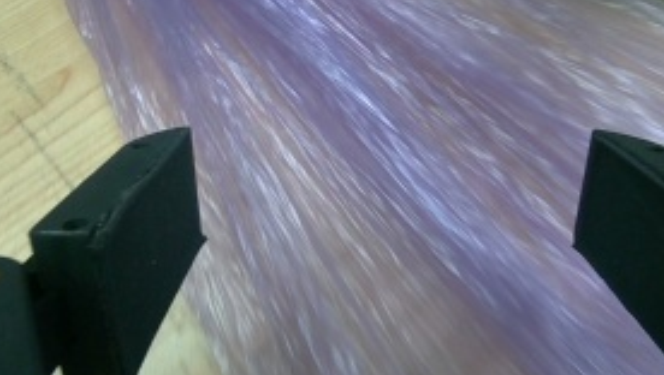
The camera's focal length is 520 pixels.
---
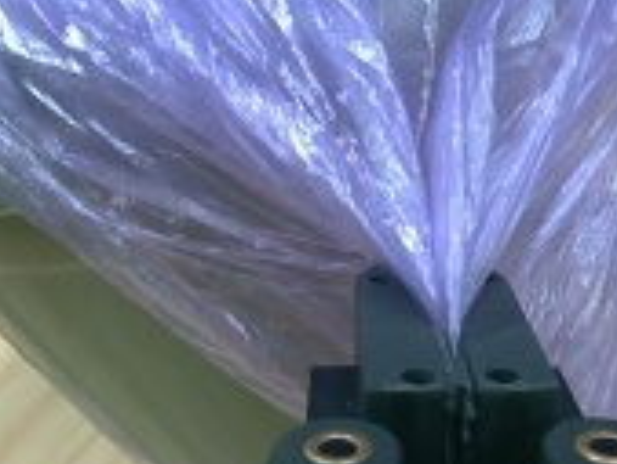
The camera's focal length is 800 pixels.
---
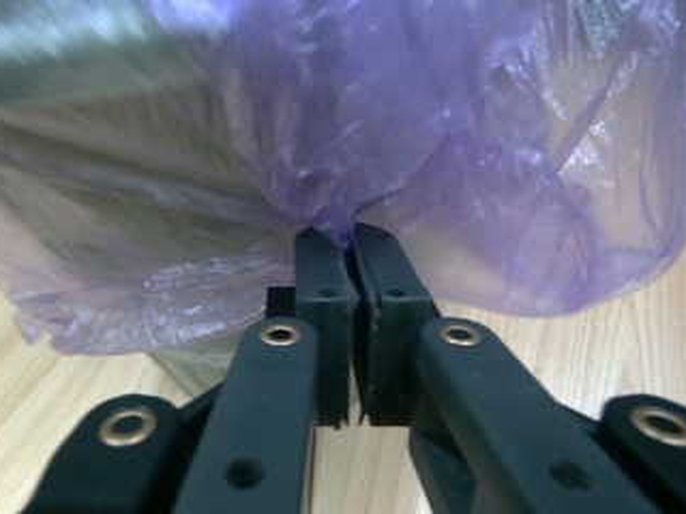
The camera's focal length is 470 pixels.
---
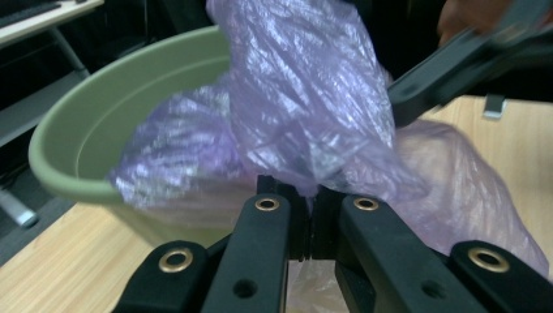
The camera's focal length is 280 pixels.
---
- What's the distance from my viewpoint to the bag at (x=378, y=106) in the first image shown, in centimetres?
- Around 15.8 cm.
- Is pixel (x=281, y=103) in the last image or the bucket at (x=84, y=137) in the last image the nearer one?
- Pixel (x=281, y=103) in the last image is the nearer one.
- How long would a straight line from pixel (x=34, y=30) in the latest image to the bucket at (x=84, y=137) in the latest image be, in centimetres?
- My estimate is 145.7 cm.
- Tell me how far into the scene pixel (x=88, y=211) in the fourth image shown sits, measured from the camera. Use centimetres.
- About 41.2 cm.
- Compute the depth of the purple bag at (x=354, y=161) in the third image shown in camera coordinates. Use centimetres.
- Estimated at 10.0 cm.
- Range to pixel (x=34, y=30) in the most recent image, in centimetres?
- The camera is 123.3 cm from pixel (x=34, y=30) in the most recent image.
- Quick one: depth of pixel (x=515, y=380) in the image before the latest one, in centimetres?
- Estimated at 6.6 cm.
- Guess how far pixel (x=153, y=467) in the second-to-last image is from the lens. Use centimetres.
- About 5.1 cm.
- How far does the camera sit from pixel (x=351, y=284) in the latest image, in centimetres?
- I'd estimate 7.5 cm.
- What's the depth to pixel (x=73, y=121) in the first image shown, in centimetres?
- Roughly 16.4 cm from the viewpoint.
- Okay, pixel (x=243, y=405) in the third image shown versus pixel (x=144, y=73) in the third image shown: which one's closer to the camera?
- Closer: pixel (x=243, y=405) in the third image shown
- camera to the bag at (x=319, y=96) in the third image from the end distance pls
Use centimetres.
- The bag at (x=319, y=96) in the third image from the end sits about 12.3 cm away.
